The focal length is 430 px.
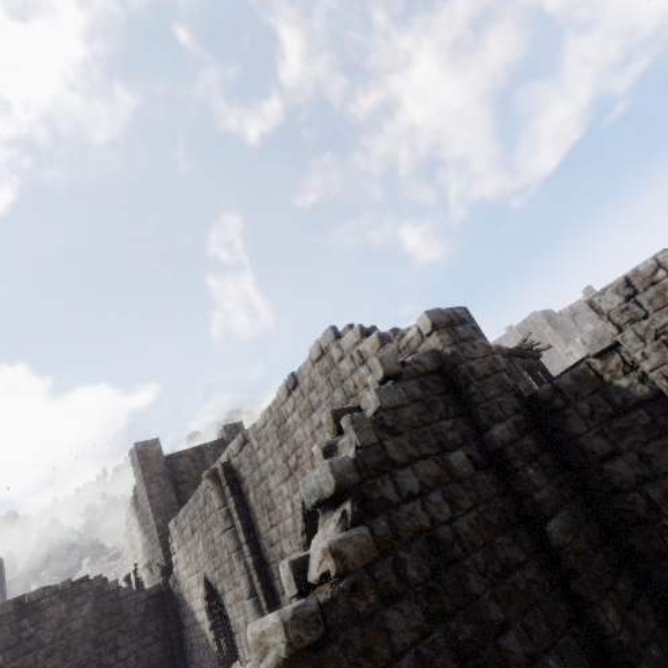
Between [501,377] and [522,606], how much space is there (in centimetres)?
342

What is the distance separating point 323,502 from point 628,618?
172 inches

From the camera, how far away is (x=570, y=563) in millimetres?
5983

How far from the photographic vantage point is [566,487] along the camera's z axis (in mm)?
6712

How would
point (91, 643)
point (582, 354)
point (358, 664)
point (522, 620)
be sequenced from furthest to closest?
point (582, 354) > point (91, 643) > point (522, 620) > point (358, 664)

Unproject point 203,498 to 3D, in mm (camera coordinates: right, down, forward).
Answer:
(-4821, 6091, 16461)

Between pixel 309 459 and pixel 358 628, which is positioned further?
pixel 309 459

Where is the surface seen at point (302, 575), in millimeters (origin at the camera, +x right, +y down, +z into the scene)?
(-334, 2653, 4906)

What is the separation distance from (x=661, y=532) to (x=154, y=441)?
906 inches

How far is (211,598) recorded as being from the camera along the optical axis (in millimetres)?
16963

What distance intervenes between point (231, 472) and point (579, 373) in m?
11.0

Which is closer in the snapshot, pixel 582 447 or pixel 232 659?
pixel 582 447

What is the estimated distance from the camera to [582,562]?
599 cm

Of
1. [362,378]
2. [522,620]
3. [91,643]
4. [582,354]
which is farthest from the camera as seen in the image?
[582,354]

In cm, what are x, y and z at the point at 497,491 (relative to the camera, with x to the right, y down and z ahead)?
(239, 230, 637)

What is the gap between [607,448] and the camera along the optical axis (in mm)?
6718

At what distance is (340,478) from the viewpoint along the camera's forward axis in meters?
5.19

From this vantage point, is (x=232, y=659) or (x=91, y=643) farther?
(x=91, y=643)

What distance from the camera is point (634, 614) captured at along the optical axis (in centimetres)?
591

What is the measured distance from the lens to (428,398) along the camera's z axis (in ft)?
22.3

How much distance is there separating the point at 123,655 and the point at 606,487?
20.6 m

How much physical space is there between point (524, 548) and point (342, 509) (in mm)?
2733

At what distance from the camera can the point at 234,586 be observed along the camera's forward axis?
49.3 ft
